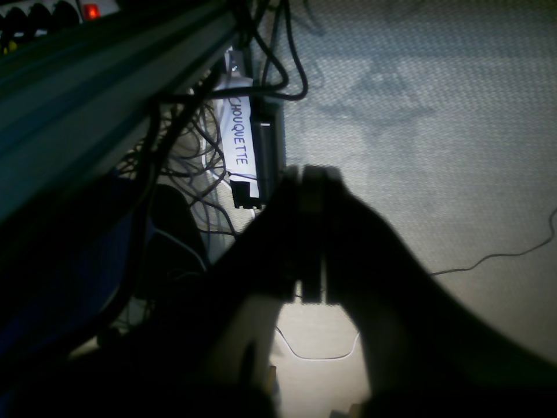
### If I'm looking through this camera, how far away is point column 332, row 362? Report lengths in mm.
approx. 1041 mm

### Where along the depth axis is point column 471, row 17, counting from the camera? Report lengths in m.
approx. 0.499 m

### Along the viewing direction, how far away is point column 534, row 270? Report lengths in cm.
approx. 76.7 cm

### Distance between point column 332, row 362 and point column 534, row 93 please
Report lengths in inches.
approx. 36.8 in

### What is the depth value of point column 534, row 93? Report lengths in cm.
approx. 54.4 cm

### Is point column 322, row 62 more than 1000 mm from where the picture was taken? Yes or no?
no

